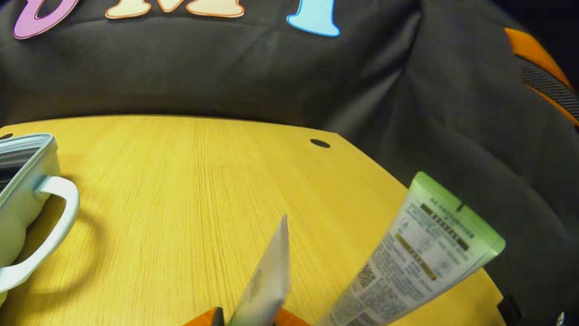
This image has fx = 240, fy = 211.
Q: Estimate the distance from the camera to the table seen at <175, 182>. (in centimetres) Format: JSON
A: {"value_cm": 28.1}
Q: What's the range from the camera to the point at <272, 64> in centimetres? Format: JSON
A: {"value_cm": 57.0}
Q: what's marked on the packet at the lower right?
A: it has small printed text and a square code on it.
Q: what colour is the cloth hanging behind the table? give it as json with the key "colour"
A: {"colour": "black"}
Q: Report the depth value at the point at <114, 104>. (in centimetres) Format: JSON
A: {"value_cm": 47.0}
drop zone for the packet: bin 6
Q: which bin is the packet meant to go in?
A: the packet should go in bin 6.
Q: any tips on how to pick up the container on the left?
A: grip it by its handle
